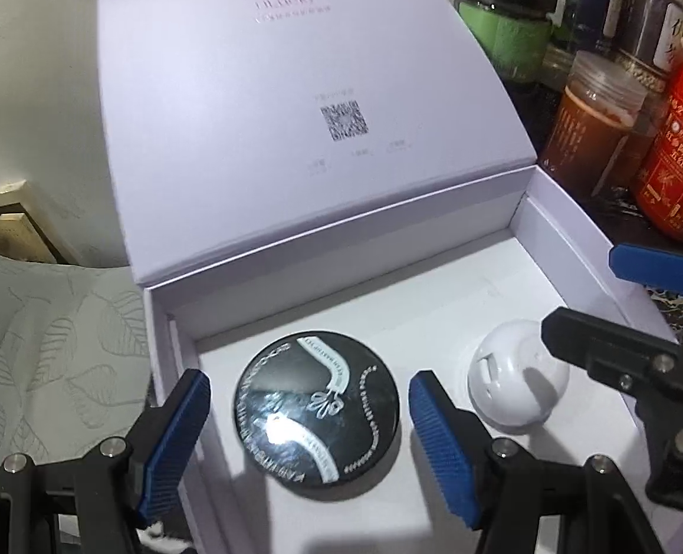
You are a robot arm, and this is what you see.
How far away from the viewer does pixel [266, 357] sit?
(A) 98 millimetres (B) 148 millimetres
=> B
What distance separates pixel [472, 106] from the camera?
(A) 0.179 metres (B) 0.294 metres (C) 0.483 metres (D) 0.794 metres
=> A
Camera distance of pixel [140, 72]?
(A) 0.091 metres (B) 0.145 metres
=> B
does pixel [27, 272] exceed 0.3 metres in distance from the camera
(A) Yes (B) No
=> A
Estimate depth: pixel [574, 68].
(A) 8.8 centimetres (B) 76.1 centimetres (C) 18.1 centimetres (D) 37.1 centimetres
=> C
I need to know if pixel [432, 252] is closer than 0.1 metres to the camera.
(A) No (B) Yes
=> A
